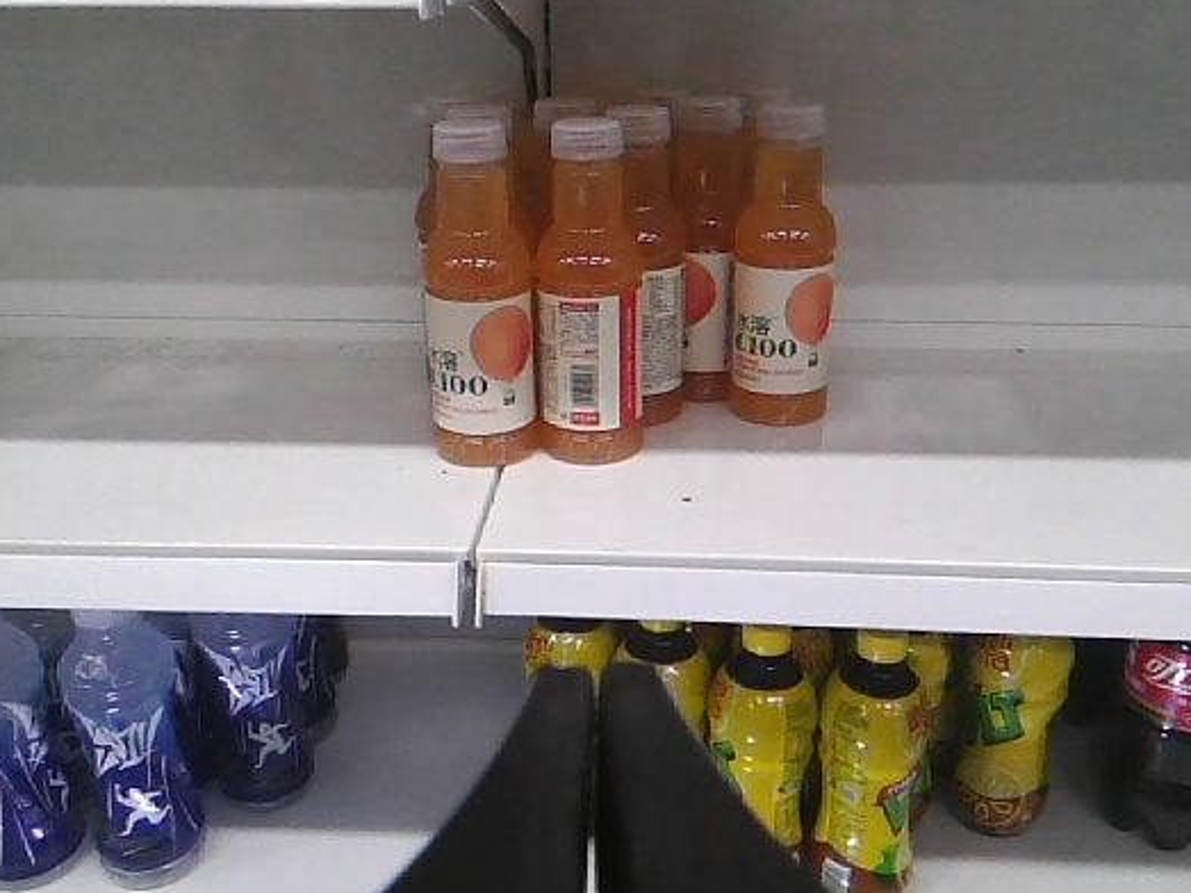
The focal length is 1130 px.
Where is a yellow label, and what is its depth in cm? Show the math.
Location: (871, 734)
Edge pixels: (823, 771), (914, 781)
Size in pixels = sqrt((914 - 823)^2 + (781 - 771)^2) = 92 px
Physical size ≈ 5.4 cm
Depth = focal length * physical size / size in pixels = 1130 * 5.4 / 92 = 66.3 cm
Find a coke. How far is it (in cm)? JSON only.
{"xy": [1189, 689], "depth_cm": 72.4}
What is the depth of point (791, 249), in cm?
68.2
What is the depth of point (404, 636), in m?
1.016
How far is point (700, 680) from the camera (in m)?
0.715
